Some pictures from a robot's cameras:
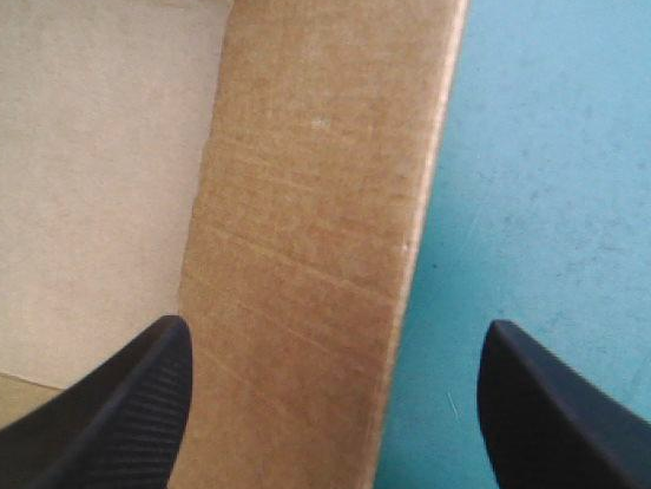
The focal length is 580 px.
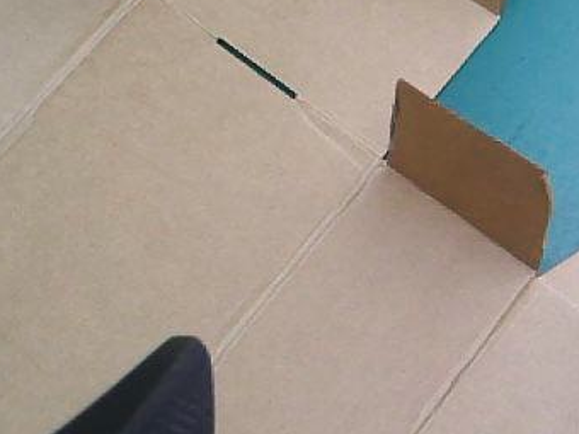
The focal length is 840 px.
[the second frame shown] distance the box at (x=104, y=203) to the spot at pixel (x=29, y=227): 4.0 centimetres
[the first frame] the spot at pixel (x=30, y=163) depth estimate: 25.5 centimetres
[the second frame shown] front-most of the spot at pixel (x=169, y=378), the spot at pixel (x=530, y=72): the spot at pixel (x=169, y=378)
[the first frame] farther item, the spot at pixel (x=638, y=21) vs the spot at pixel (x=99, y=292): the spot at pixel (x=99, y=292)
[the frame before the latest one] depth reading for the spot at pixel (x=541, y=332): 23.6 centimetres
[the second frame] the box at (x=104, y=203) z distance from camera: 46.0 centimetres
